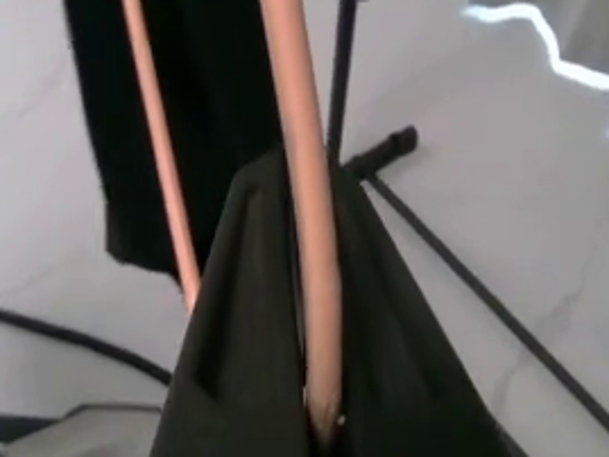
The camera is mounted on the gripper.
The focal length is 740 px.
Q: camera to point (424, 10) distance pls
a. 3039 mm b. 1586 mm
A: b.
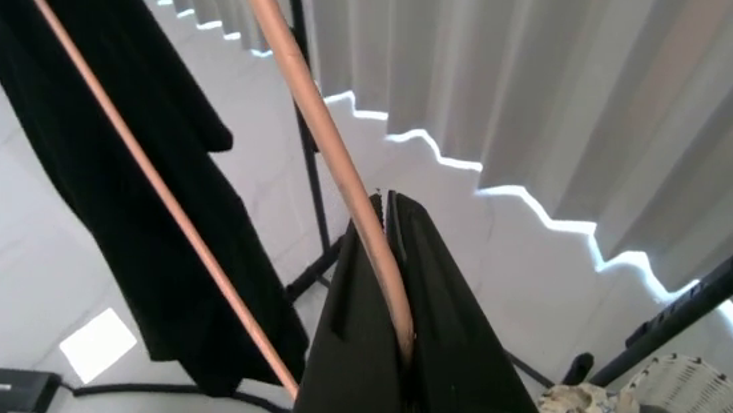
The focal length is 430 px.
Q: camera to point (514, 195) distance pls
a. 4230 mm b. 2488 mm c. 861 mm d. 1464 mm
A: d.
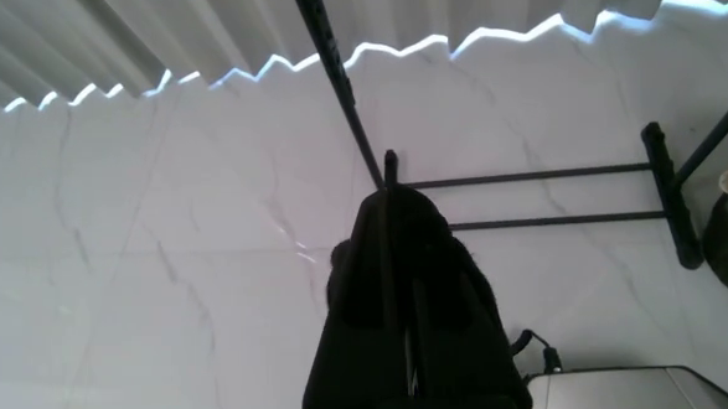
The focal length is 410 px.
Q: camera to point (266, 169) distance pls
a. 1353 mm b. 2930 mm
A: a.
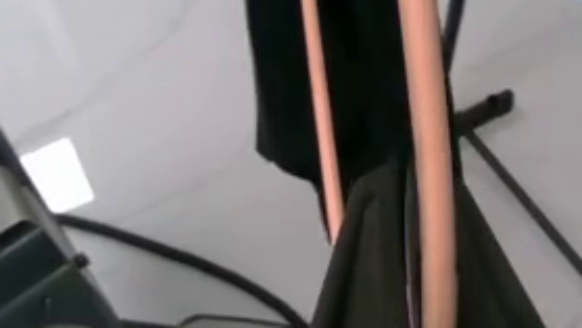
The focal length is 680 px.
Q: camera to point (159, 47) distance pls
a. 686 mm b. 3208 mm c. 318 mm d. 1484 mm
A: d.
